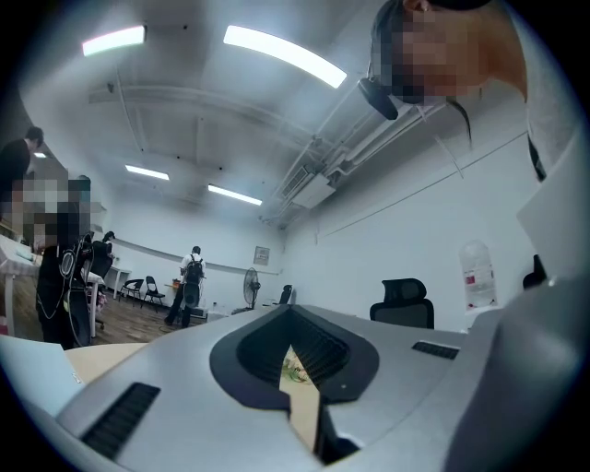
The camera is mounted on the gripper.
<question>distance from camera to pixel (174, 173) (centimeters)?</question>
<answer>I'd estimate 283.2 cm.</answer>
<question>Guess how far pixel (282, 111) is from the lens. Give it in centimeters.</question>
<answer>Pixel (282, 111) sits about 182.1 cm away.</answer>
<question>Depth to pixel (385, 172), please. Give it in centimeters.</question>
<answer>I'd estimate 185.0 cm.</answer>
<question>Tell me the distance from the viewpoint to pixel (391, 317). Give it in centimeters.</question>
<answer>It's about 65.9 cm away.</answer>
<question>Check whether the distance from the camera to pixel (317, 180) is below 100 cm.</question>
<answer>no</answer>
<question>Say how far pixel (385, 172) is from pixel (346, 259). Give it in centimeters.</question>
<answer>It comes to 157.1 cm.</answer>
